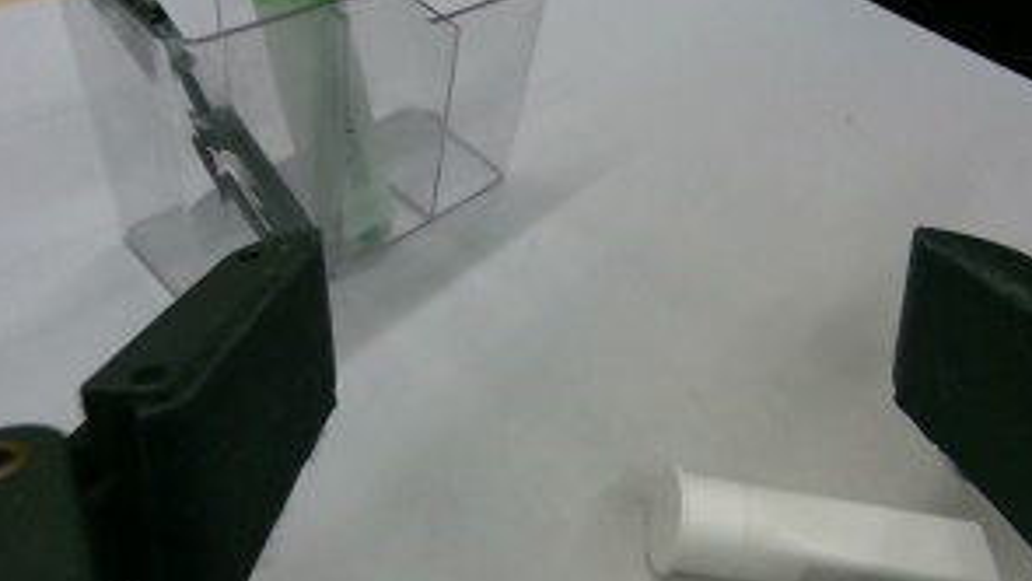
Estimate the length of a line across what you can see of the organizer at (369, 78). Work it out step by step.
Real size ≈ 13.4 cm
Opposite edges: (100, 139), (540, 23)
Apparent size = sqrt((540 - 100)^2 + (139 - 23)^2) = 455 px
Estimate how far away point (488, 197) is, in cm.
29.2
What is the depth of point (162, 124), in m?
0.18
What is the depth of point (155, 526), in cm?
6.5
